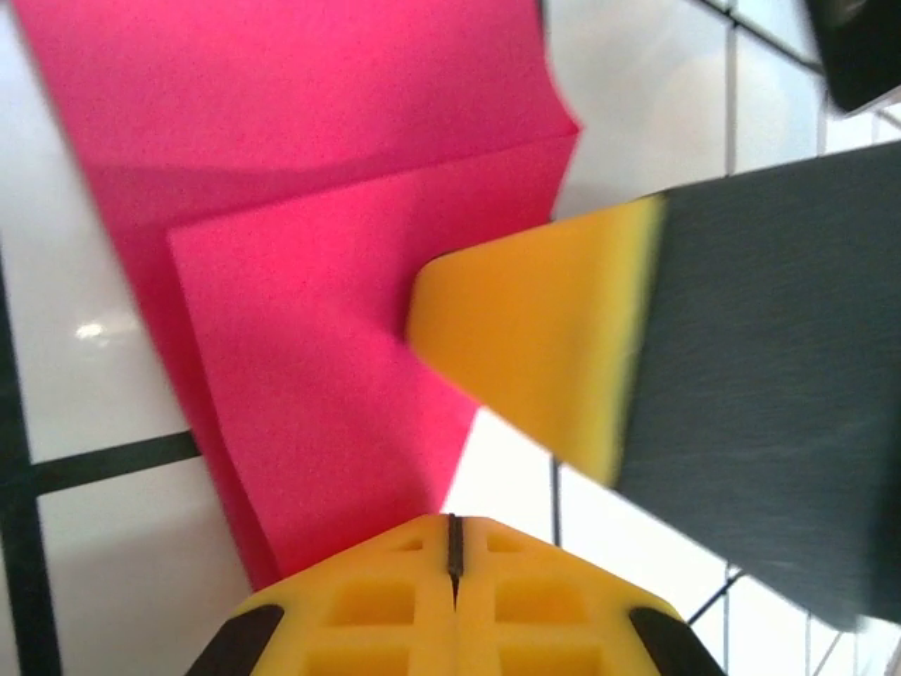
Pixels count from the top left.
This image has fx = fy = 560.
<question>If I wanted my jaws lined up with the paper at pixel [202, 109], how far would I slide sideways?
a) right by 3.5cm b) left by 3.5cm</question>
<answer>b</answer>
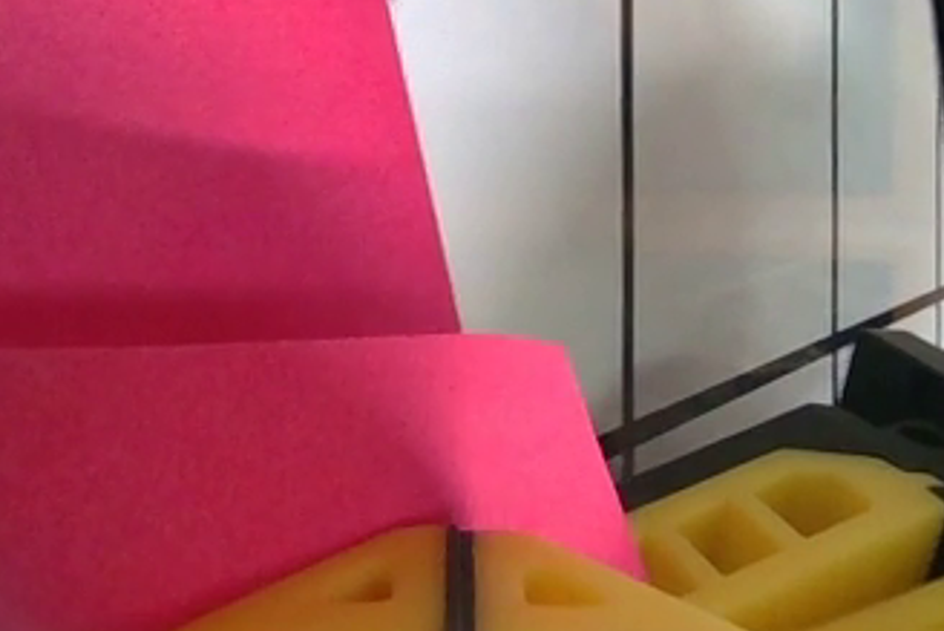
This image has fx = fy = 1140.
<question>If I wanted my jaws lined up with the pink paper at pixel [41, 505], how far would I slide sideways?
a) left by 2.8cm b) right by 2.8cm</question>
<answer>a</answer>
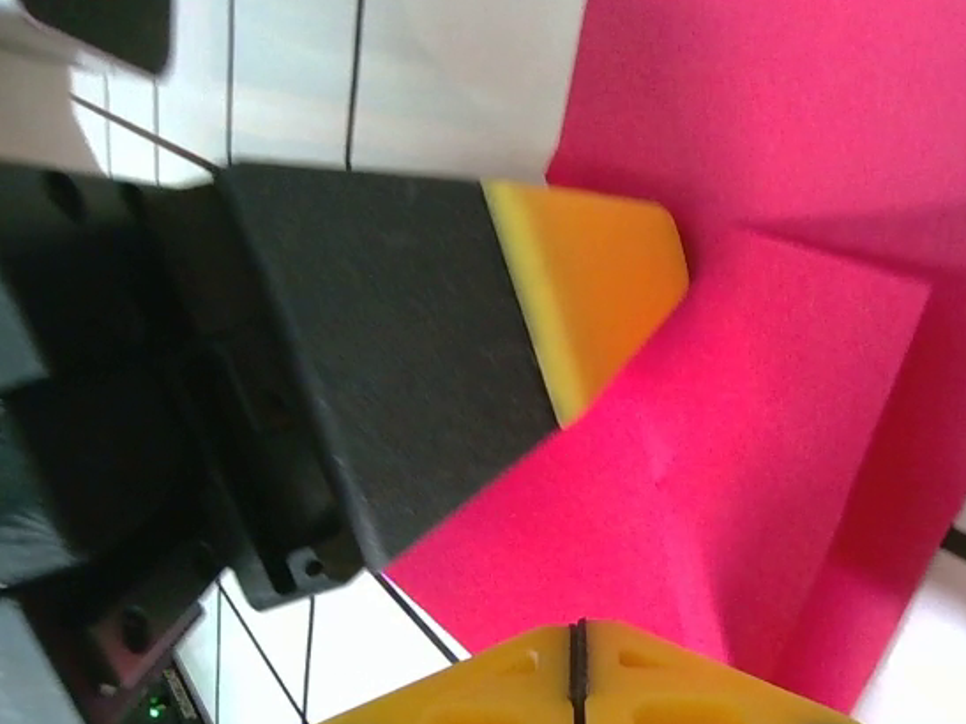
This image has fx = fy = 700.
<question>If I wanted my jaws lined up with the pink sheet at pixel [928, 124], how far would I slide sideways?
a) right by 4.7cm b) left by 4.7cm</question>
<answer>a</answer>
